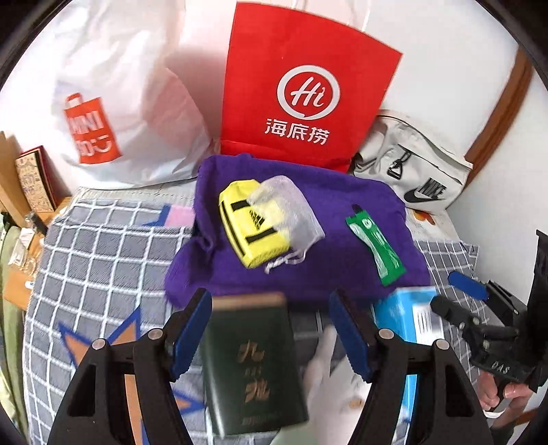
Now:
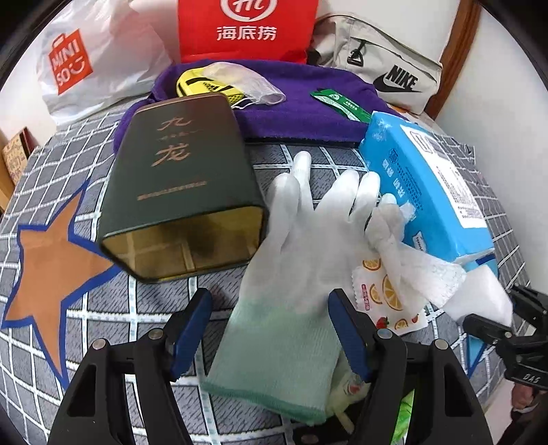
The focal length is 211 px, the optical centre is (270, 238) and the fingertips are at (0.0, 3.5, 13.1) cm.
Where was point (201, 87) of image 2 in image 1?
[247, 217]
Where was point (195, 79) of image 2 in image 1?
[241, 203]
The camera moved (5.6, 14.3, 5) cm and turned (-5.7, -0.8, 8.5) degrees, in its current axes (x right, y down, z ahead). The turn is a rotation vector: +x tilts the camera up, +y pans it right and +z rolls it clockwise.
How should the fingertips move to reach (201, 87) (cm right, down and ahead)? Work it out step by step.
In image 1: (247, 217)
Lens distortion: too large to triangulate
Estimated depth: about 19.9 cm
Right of the camera: about -8.5 cm
Down from the camera: about -18.4 cm
From the fingertips = (right, down, depth) - fingertips = (-8.5, -18.4, 19.9) - (0.0, 3.5, 13.1) = (-8.5, -21.9, 6.8) cm
Would closing now pinch that exact spot? no
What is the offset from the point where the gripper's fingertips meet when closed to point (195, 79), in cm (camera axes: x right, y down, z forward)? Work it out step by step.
In image 1: (241, 203)
Lens distortion: too large to triangulate
Estimated depth: about 20.1 cm
Right of the camera: about -9.7 cm
Down from the camera: about -20.4 cm
From the fingertips = (right, down, depth) - fingertips = (-9.7, -20.4, 20.1) - (0.0, 3.5, 13.1) = (-9.7, -23.9, 7.0) cm
Would closing now pinch that exact spot? no
